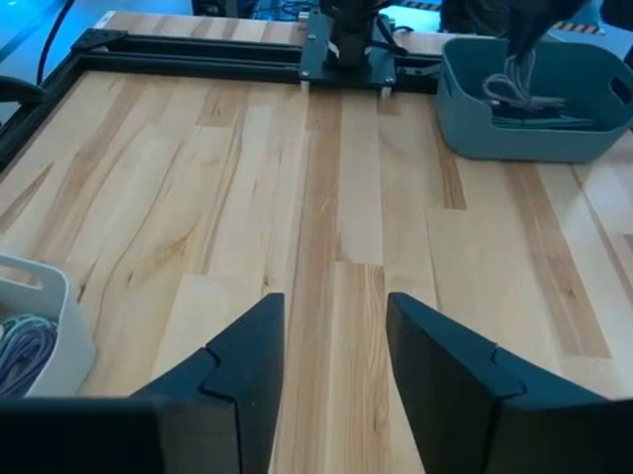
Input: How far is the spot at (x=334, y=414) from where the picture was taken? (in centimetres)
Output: About 30.1 cm.
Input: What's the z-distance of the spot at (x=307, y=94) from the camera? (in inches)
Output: About 22.6 in.
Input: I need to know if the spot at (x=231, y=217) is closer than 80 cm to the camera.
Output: Yes.
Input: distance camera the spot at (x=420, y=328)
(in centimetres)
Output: About 8.4 cm.
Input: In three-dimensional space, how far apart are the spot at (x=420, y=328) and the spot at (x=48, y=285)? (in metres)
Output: About 0.285 m.
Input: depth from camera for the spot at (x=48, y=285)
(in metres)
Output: About 0.283 m.
